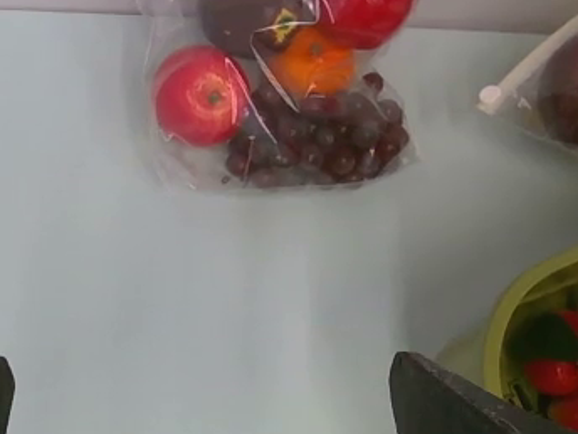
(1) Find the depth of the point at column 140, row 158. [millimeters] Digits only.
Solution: 551
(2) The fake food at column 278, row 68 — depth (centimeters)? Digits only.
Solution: 52.1
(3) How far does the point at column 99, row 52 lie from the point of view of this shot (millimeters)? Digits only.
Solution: 583
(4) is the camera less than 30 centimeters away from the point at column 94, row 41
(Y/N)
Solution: N
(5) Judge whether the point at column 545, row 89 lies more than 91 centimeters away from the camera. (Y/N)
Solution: N
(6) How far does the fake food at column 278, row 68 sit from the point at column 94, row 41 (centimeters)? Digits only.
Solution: 18.1
